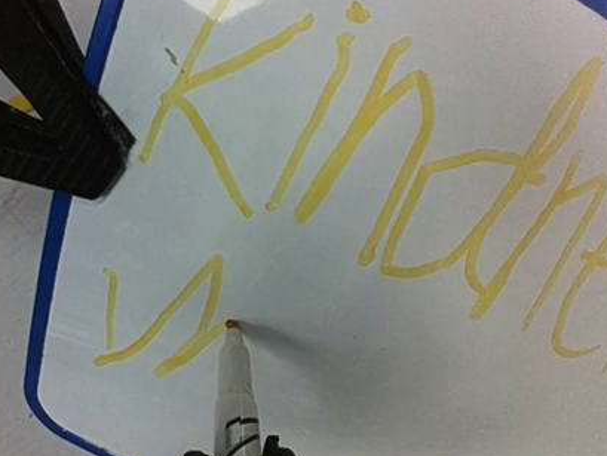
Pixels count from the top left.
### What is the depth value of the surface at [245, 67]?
It's 4.4 inches away.

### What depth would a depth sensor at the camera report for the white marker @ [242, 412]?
It's about 4.0 inches away.

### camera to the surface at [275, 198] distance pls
The depth is 4.9 inches.

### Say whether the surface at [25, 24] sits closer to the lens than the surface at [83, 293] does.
Yes.

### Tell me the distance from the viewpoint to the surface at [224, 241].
It's roughly 5.2 inches from the lens.

